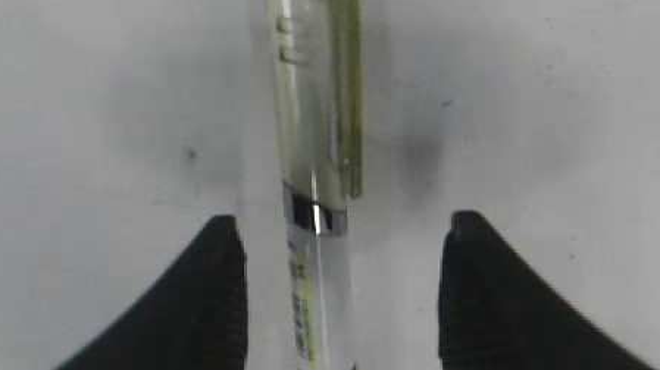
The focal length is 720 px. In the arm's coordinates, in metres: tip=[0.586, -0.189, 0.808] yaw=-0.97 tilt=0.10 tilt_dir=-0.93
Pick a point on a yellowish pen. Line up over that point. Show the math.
Yellowish pen: pixel (312, 200)
Spot straight below the gripper: (334, 206)
Error right in the picture ≈ -0.004 m
Error up in the picture ≈ 0.001 m
Picture right, in the arm's axes = (cos(yaw), sin(yaw)) = (cos(-0.97), sin(-0.97)) = (0.565, -0.825)
Picture up, in the arm's axes = (-sin(yaw), cos(yaw)) = (0.825, 0.565)
Move = error right × picture right + error up × picture up = -0.004 × (0.565, -0.825) + 0.001 × (0.825, 0.565) = (-0.001, 0.004) m
New position = tip + move = (0.586, -0.189) + (-0.001, 0.004) = (0.585, -0.185) m
Length of the move = √((-0.001)² + 0.004²) = 0.004 m
Already lined up (within 0.02 m)? 0.004 < 0.02, so yes
